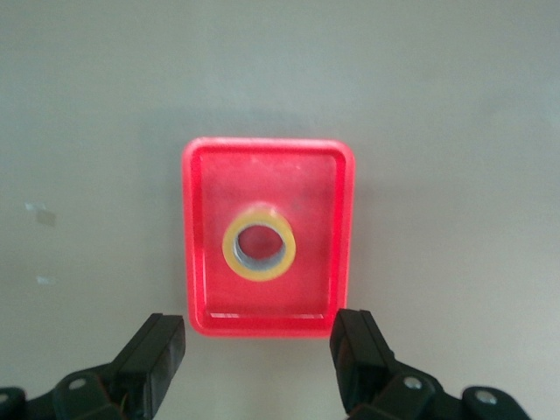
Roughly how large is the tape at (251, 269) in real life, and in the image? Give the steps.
True size ≈ 11.8 cm
Opposite edges: (242, 213), (275, 278)
Apparent size = √((275 − 242)² + (278 − 213)²) = 73 px
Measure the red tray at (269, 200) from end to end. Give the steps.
True size ≈ 33.2 cm
Opposite edges: (268, 139), (268, 336)
Apparent size = 336 − 139 = 197 px
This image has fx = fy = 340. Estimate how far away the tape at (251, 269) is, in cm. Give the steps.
Depth = focal length × true size ÷ apparent size = 340 × 11.8 ÷ 73 = 55.0 cm
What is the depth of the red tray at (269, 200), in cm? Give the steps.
Depth = focal length × true size ÷ apparent size = 340 × 33.2 ÷ 197 = 57.3 cm
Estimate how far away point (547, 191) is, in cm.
56.2
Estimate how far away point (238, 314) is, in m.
0.60
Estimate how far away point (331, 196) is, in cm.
55.9
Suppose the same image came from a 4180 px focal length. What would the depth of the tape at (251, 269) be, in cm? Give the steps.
Depth = focal length × true size ÷ apparent size = 4180 × 11.8 ÷ 73 = 675.7 cm
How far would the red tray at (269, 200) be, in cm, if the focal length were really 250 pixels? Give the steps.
Depth = focal length × true size ÷ apparent size = 250 × 33.2 ÷ 197 = 42.1 cm
